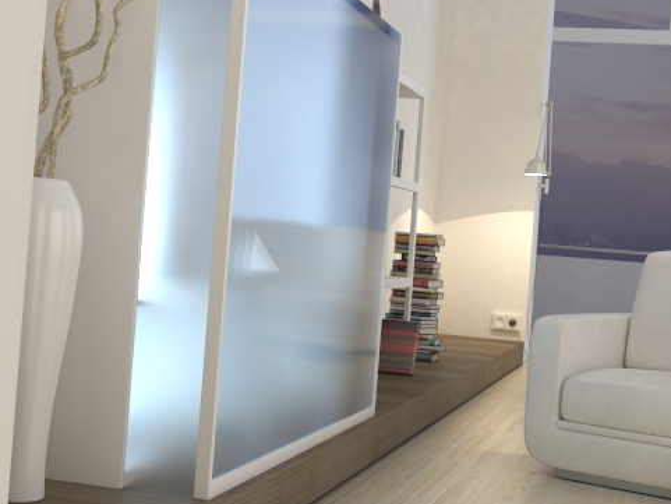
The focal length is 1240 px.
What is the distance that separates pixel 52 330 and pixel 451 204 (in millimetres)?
6342

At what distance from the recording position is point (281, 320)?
3369 millimetres

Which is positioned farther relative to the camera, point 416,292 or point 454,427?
point 416,292

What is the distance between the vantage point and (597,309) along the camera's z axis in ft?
40.2

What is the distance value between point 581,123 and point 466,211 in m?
8.14

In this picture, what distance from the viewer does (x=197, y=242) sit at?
2.94 meters

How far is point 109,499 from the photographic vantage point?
287 cm

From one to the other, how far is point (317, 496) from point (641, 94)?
1415 centimetres

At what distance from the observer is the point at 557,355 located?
14.6 feet

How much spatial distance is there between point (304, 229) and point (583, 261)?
9135 millimetres

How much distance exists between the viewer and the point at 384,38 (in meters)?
4.25

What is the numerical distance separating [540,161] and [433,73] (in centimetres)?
100

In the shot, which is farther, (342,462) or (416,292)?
(416,292)

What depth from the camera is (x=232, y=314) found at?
2992 millimetres

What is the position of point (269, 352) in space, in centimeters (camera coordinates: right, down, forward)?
(-17, 27, 330)

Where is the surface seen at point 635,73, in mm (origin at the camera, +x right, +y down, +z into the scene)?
(4115, -2450, 16881)

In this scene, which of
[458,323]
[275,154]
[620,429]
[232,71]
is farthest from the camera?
[458,323]

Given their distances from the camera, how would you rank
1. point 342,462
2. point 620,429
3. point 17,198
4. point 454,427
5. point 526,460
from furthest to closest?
point 454,427
point 526,460
point 620,429
point 342,462
point 17,198

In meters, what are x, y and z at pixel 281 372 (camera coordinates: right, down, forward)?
(-0.15, 0.33, 3.40)

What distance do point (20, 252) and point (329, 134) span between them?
6.04ft

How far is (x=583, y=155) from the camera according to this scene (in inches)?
653

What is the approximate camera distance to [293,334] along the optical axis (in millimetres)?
3490

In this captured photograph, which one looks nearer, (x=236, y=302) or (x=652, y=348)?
(x=236, y=302)
